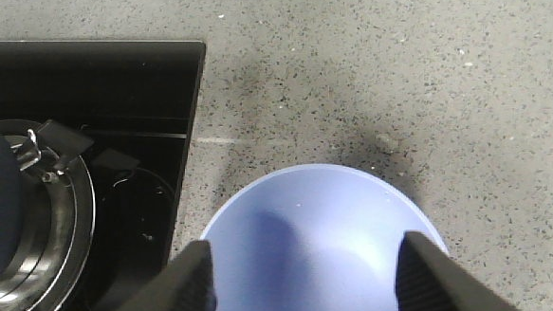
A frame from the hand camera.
how far to the light blue bowl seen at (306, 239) from the fingertips -> 19.6 centimetres.
